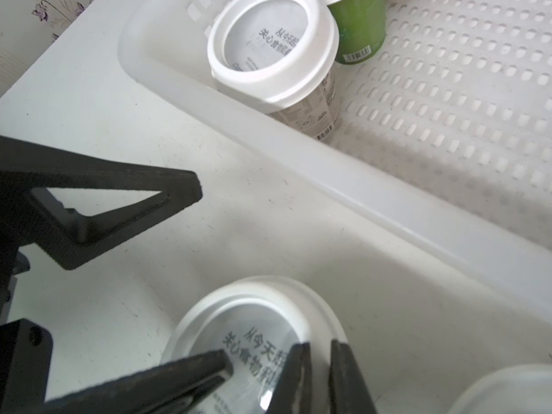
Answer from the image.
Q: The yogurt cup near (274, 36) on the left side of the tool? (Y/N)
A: Y
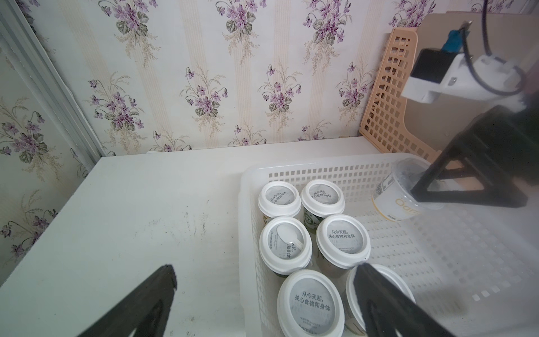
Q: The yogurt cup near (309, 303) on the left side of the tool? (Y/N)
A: N
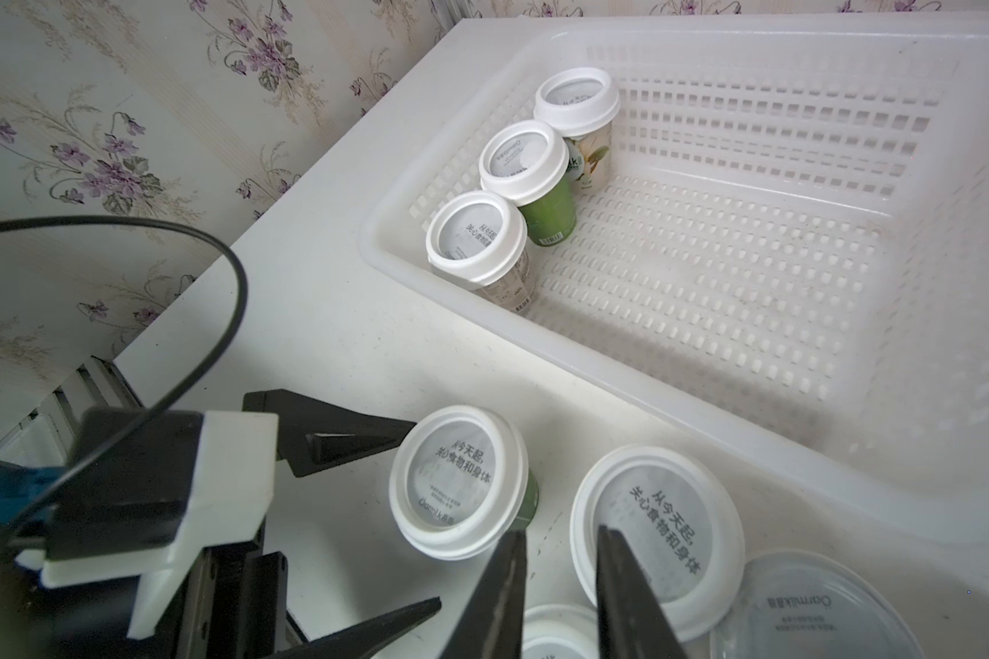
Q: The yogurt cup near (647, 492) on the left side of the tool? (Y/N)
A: N
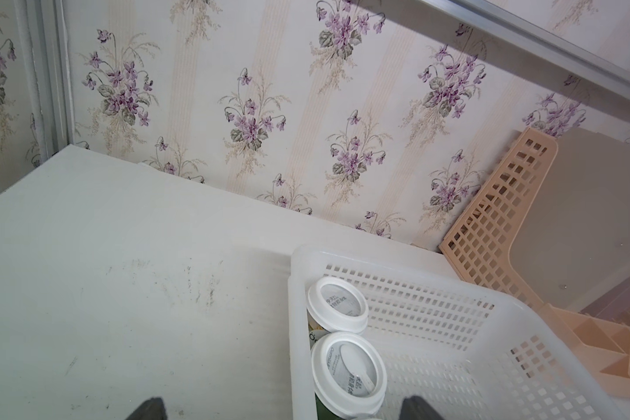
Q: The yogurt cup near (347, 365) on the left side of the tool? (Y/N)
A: N
